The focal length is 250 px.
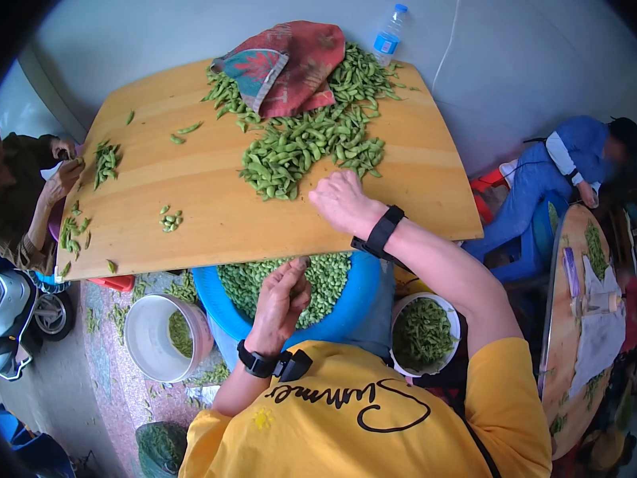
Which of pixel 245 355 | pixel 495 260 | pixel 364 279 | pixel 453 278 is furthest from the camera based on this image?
pixel 495 260

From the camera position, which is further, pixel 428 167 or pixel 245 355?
pixel 428 167

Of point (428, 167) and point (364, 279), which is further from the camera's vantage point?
point (364, 279)

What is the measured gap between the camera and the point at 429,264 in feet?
0.864

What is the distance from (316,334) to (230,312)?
0.673 feet

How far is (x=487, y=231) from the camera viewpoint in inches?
41.32

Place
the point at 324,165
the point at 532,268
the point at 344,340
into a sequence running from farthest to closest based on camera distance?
the point at 532,268 → the point at 344,340 → the point at 324,165

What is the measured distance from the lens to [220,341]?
1.721ft

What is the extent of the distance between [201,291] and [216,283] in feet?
0.250

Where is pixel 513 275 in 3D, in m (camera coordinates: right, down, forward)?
(0.943, 0.158, 0.900)

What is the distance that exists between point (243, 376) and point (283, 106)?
1.542ft

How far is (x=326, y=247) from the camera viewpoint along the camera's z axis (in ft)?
1.318

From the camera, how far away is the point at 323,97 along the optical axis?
17.65 inches

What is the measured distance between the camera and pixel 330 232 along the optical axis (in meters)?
0.411

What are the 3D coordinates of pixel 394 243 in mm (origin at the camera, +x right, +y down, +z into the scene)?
(91, 4, 286)

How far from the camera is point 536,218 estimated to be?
2.533ft

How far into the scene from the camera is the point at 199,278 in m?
0.486

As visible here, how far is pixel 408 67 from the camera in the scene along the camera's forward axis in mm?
580

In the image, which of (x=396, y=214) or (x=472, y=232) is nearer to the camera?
(x=396, y=214)

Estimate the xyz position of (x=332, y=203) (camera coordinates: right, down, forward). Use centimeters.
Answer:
(1.9, -4.7, 32.1)

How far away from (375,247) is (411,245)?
4.6 centimetres

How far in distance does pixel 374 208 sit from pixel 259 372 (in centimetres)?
26.7

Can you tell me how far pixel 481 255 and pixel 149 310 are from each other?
5.253 ft
